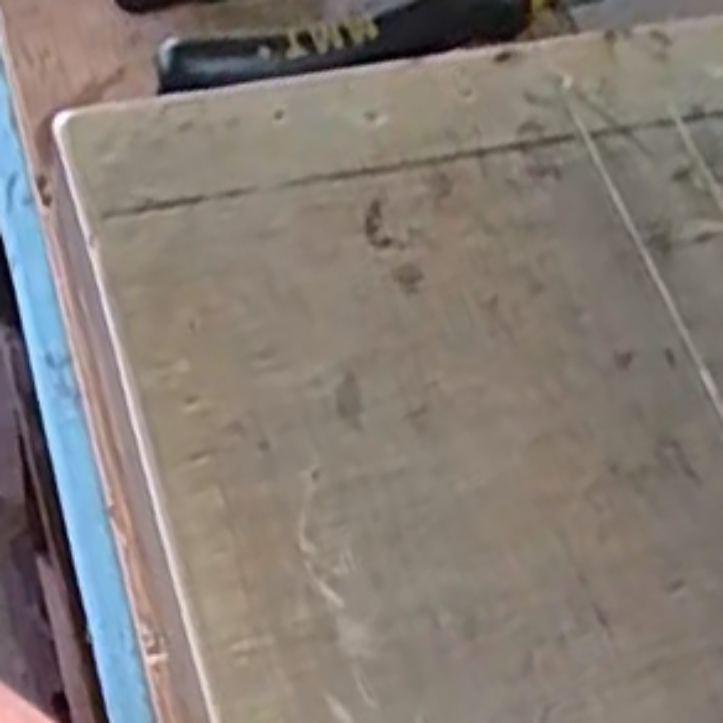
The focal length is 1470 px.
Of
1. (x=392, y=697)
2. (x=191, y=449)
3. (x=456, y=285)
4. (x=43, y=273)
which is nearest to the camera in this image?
(x=392, y=697)

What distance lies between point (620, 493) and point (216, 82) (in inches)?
5.88

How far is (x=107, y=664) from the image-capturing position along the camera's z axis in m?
0.33

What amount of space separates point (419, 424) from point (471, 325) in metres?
0.03

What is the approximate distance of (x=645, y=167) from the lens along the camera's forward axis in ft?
1.20

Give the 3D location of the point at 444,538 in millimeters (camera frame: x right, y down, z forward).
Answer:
(17, 36, 297)

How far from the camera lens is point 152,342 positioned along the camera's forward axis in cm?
32.1

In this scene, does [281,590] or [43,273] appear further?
[43,273]

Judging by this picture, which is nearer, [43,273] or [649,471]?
[649,471]

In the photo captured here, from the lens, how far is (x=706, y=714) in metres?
0.28

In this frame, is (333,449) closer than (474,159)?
Yes

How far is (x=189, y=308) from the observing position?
32.7cm

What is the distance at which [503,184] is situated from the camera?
0.36 m

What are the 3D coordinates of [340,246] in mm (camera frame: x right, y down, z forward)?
(-5, -26, 340)

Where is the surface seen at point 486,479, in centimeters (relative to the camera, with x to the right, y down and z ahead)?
(2.6, 2.5, 30.5)

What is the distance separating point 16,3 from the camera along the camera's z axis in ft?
1.35

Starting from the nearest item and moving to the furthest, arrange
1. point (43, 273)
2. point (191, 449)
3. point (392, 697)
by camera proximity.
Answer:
point (392, 697) < point (191, 449) < point (43, 273)

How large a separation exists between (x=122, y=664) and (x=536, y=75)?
0.589ft

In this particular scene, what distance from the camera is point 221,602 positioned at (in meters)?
0.28

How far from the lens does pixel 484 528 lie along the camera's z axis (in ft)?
0.98

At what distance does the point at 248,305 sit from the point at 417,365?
0.04 metres

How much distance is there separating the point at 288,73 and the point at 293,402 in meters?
0.10

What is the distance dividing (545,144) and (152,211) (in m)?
0.10
